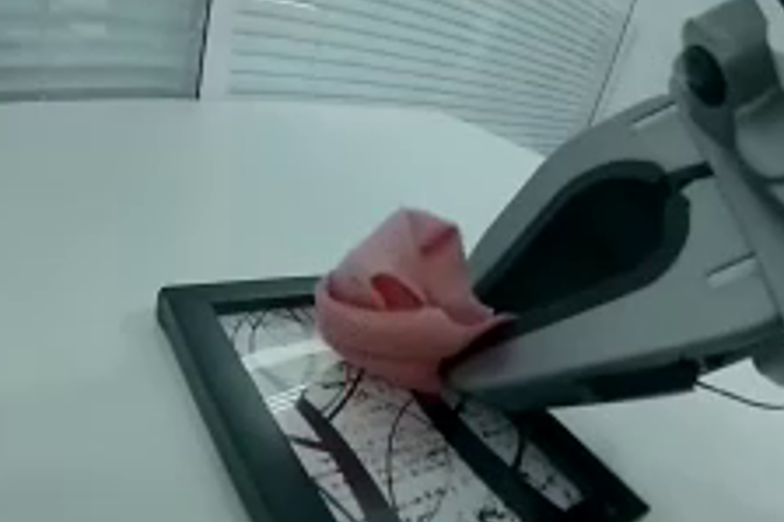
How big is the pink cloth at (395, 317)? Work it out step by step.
Physical size ≈ 4.8 cm
Endpoints: (352, 361), (461, 252)
Apparent size = √((461 - 352)² + (361 - 252)²) = 154 px
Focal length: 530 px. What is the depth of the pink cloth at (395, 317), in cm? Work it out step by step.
Depth = focal length × physical size / apparent size = 530 × 4.8 / 154 = 16.5 cm
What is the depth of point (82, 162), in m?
0.32
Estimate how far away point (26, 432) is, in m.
0.14
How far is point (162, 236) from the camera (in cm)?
25.6
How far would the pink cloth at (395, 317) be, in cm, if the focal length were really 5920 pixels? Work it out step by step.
Depth = focal length × physical size / apparent size = 5920 × 4.8 / 154 = 184.5 cm
